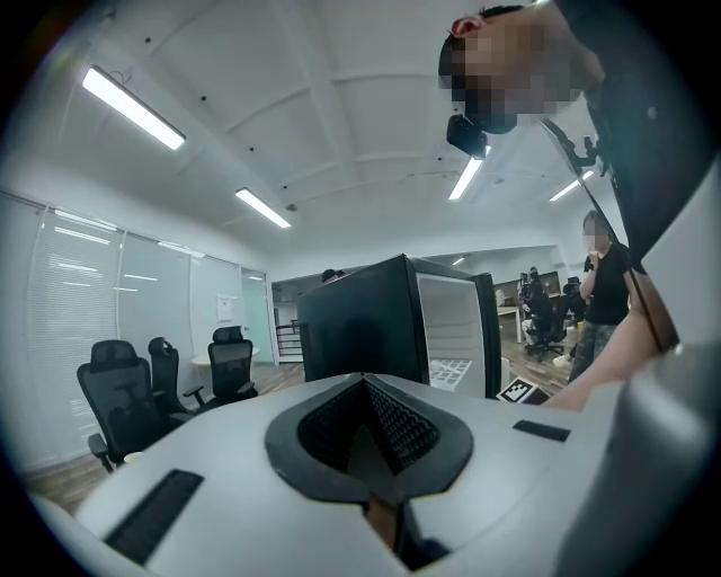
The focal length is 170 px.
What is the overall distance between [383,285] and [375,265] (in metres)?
0.031

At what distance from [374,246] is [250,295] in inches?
119.72

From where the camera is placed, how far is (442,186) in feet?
10.436

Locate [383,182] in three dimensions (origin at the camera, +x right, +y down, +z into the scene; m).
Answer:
(0.459, -2.220, 3.087)

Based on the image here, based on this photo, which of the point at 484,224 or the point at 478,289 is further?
the point at 484,224

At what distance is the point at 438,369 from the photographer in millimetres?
466

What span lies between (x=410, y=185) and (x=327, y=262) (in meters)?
2.484

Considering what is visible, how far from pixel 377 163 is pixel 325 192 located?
1.212m

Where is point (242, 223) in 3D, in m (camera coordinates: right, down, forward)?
(-2.652, -1.530, 3.243)

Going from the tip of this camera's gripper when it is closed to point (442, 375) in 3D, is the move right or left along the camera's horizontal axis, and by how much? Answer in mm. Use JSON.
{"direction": "right", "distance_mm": 215}

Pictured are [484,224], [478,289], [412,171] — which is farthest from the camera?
[484,224]

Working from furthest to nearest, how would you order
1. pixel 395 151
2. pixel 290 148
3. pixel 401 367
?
pixel 395 151 > pixel 290 148 > pixel 401 367

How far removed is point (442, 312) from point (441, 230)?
3.609 meters

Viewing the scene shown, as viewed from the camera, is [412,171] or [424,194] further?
[424,194]

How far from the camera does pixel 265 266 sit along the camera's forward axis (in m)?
3.978

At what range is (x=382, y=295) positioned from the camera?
8.64 inches

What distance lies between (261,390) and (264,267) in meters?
2.871

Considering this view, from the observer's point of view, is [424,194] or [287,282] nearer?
[424,194]

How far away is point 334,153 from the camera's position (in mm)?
2398

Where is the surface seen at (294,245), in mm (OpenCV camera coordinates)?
(-1637, -1152, 3985)

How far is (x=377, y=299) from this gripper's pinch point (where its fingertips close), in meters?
0.125

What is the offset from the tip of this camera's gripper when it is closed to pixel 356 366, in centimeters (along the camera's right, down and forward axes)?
(-1.5, 6.8, 15.1)

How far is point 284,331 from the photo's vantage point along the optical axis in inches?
164.46

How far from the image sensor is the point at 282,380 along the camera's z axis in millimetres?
2802

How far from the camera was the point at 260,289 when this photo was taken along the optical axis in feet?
12.738

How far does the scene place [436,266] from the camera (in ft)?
0.859

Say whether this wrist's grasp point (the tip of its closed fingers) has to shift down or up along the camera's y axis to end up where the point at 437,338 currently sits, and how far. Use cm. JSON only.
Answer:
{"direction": "down", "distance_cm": 10.8}
